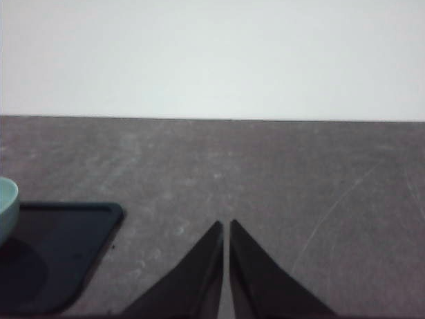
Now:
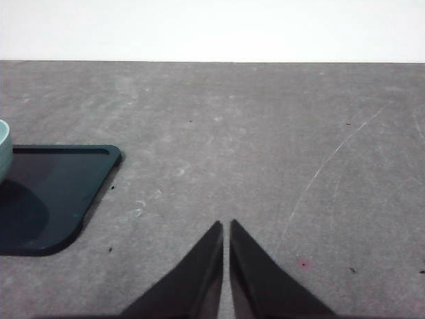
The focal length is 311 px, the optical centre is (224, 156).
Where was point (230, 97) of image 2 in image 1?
[229, 153]
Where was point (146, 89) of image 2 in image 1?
[149, 146]
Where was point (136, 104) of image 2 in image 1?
[139, 160]
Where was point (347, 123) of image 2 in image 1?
[342, 181]
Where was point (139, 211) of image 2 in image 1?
[139, 272]
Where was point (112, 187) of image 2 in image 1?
[113, 247]
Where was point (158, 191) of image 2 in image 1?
[158, 251]
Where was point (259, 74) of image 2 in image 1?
[256, 131]
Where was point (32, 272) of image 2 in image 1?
out of view
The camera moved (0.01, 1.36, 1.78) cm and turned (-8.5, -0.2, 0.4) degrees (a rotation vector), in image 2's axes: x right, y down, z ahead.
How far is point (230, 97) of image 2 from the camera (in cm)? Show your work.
In image 1: (229, 153)
Lens distortion: small
Without the rotation = (229, 153) rotated by (8.5, 0.2, -0.4) degrees = (230, 106)
Disparity in y = 106 − 97 = 9 px, too small to triangulate
Depth ≈ 51.4 cm
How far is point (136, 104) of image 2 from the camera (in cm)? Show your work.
In image 1: (139, 160)
Lens distortion: small
Without the rotation = (139, 160) rotated by (8.5, 0.2, -0.4) degrees = (139, 114)
Disparity in y = 114 − 104 = 10 px
Pixels from centre = 114 − 156 = -42 px
Depth = (focal length × move down − pixels from centre × move ahead) / disparity = (311 × 1.36 − (-42) × 1.78) / 10 = (422.96 − (-74.76)) / 10 = 497.72 / 10 = 49.8 cm
